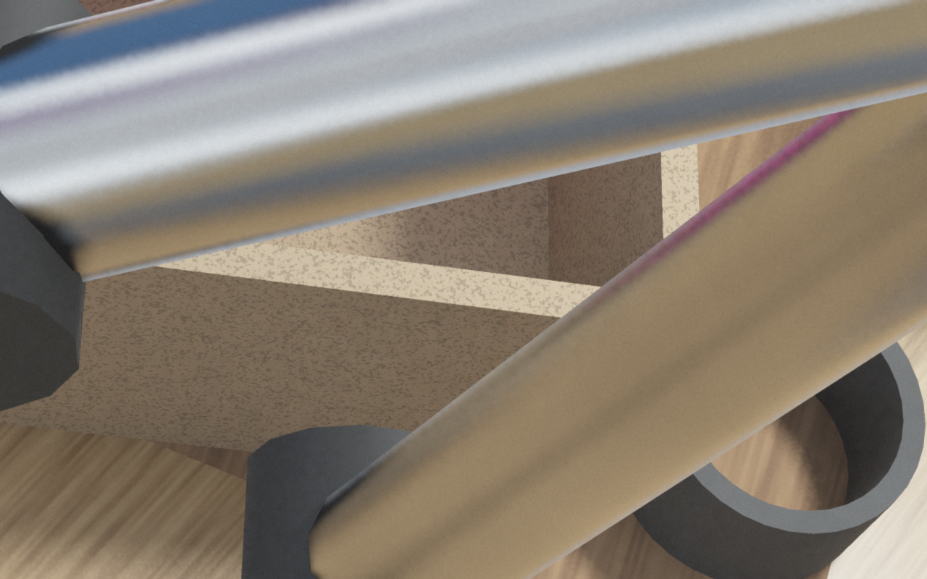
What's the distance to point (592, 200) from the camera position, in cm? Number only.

101.1

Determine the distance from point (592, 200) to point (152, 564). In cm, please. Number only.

18.3

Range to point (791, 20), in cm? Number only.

52.2

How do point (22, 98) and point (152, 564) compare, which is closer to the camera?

point (22, 98)

